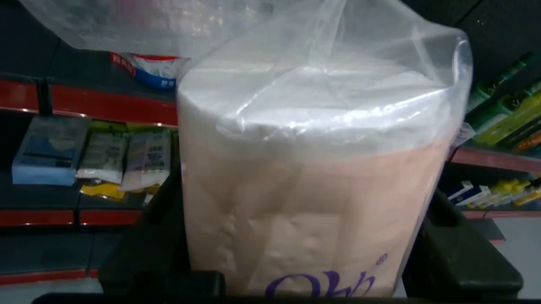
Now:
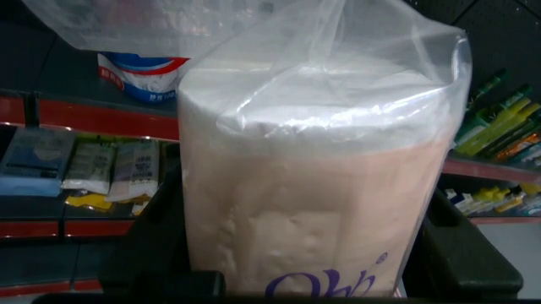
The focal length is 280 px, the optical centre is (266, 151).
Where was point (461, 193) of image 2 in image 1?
[478, 186]
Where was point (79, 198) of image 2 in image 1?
[93, 187]
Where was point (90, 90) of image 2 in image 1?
[101, 76]
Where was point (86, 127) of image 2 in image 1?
[100, 114]
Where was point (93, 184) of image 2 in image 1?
[106, 173]
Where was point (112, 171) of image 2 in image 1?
[124, 160]
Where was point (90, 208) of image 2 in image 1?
[104, 197]
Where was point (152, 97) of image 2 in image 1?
[164, 83]
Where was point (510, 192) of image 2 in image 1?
[531, 184]
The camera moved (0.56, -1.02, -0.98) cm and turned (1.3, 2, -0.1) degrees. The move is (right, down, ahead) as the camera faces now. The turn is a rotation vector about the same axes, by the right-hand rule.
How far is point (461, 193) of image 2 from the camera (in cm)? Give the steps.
Match in image 1: (478, 186)
Lens distortion: small
With the camera's turn undone = (478, 186) rotated by (-1.3, -2, 0.1) degrees = (464, 192)
Parallax in x = 464 − 461 = 3 px, too small to triangulate
Depth by eye ≈ 121.8 cm
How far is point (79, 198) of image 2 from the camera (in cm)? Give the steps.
Match in image 1: (93, 187)
Lens distortion: small
With the camera's turn undone = (93, 187) rotated by (-1.3, -2, 0.1) degrees = (79, 194)
Parallax in y = 194 − 198 = -4 px, too small to triangulate
Depth by eye ≈ 69.0 cm
